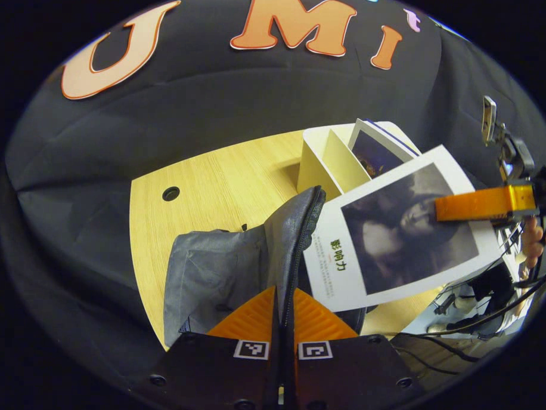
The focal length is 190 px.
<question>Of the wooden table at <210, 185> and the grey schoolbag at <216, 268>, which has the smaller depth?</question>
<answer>the grey schoolbag</answer>
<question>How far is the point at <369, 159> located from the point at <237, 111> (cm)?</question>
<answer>approx. 41 centimeters</answer>
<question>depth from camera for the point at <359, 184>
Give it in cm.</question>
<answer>approx. 39 centimeters</answer>
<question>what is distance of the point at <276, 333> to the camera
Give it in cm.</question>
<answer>approx. 8 centimeters</answer>
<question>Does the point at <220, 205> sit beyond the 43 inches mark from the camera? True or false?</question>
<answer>false</answer>
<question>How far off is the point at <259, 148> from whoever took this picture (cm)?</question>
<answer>approx. 64 centimeters</answer>
